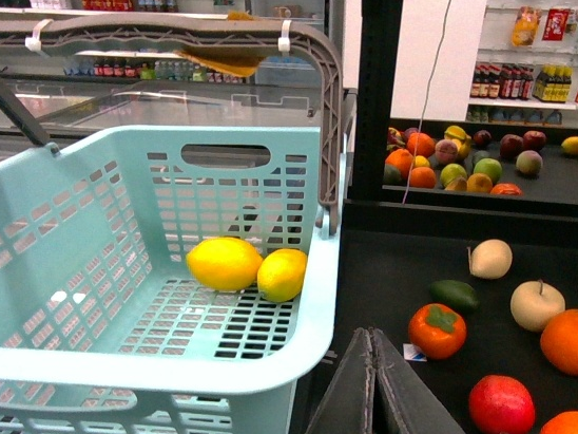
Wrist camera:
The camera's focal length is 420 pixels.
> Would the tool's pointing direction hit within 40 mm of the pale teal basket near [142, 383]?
No.
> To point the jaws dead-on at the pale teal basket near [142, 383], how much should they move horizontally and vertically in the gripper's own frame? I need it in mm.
You'd move 79 mm left and 52 mm down.
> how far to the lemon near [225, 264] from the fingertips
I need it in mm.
Something like 389 mm.
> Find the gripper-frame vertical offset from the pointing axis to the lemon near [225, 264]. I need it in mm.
The gripper should go 176 mm down.
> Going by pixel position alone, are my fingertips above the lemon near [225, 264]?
No.
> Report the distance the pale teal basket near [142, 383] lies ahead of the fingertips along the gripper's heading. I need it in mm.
Estimated 35 mm.
